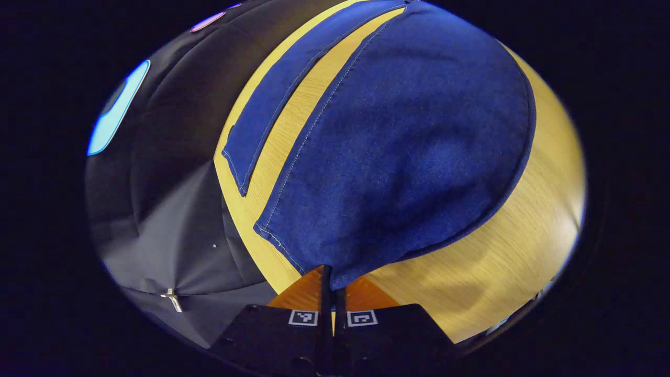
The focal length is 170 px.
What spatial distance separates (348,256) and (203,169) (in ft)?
1.89

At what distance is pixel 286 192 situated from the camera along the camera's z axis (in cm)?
18.1

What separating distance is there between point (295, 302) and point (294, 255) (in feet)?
0.32

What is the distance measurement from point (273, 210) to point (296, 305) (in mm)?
138

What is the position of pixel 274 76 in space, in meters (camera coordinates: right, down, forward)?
(-0.120, -0.261, 0.242)

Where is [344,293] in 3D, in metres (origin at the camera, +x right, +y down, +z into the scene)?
(0.007, 0.074, 0.089)

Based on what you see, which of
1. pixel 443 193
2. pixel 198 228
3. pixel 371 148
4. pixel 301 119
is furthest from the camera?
pixel 198 228

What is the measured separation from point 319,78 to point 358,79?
0.252 ft

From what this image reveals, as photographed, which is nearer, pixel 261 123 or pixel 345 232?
pixel 345 232

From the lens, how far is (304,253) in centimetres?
15.8

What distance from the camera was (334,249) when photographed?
0.14 metres

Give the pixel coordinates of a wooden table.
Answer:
(503, 251)

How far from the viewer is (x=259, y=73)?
1.050ft

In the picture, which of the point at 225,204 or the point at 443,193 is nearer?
the point at 443,193

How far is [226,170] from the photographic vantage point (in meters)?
0.34

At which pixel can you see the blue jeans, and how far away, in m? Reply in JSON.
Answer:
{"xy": [408, 142], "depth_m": 0.105}

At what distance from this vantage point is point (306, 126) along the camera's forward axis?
0.17 metres

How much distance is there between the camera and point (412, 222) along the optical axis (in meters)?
0.10

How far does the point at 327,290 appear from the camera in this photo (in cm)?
9.1
